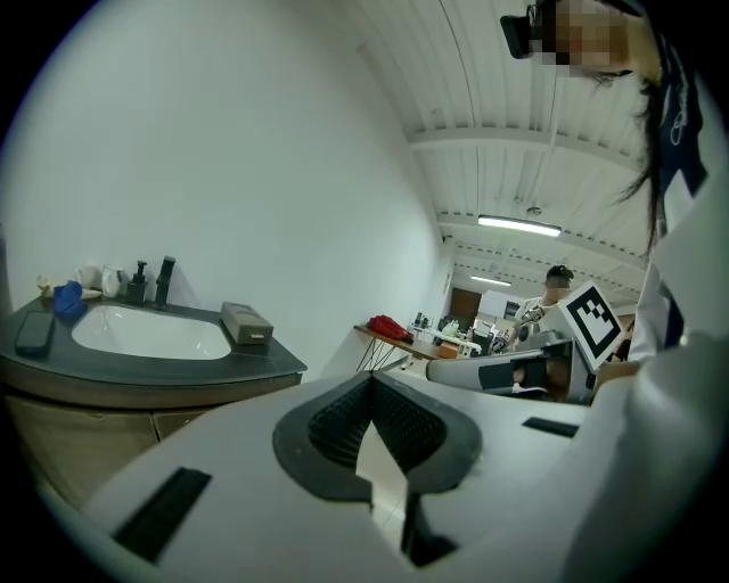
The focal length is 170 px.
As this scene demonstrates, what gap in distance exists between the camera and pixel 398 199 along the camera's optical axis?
5.413ft

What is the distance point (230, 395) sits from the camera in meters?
0.29

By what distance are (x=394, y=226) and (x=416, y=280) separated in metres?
1.11

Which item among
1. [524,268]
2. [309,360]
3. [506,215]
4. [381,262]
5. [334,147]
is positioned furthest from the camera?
[524,268]

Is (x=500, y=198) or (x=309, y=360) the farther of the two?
(x=500, y=198)

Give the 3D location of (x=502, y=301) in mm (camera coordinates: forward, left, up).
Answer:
(3992, -3751, -308)

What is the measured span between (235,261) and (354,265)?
832 mm

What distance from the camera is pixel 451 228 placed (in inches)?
128.70

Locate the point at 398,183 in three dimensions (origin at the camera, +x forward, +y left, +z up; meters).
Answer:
(1.583, -0.327, 1.089)

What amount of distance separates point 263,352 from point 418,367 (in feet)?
9.51

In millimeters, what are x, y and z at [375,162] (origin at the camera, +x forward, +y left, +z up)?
(1223, -75, 1054)

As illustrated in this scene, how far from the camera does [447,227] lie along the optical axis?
3298 millimetres

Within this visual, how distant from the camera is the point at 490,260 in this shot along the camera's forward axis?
3604 mm

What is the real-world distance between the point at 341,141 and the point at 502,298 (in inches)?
202.24

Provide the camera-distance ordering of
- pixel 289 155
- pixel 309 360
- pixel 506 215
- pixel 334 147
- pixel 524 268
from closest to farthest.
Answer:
1. pixel 289 155
2. pixel 334 147
3. pixel 309 360
4. pixel 506 215
5. pixel 524 268

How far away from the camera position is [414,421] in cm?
6.4

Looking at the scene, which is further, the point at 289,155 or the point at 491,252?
the point at 491,252

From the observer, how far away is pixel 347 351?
147.4cm

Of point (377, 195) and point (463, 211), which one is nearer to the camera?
point (377, 195)

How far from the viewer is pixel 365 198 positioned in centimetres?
123.2

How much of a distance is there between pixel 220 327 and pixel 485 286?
5.28 m

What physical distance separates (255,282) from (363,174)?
1066 millimetres

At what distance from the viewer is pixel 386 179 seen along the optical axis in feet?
4.61
